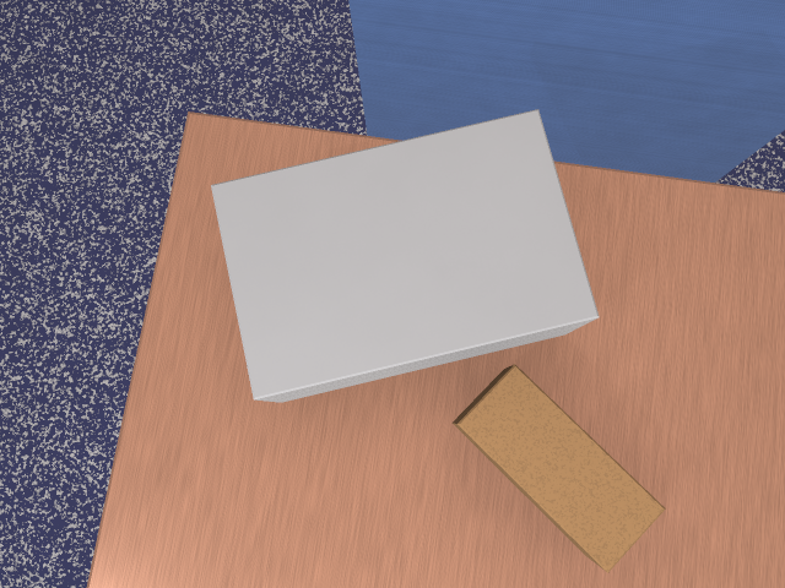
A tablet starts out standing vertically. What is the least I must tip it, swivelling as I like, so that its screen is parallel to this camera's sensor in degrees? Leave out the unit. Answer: 80
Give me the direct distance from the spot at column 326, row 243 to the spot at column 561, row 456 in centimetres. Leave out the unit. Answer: 13.3
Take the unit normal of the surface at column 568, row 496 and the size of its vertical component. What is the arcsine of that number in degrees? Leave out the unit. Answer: 90
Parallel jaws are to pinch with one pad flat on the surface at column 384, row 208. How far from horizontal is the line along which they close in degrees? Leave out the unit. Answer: 90
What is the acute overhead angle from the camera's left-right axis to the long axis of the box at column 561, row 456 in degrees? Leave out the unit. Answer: 45
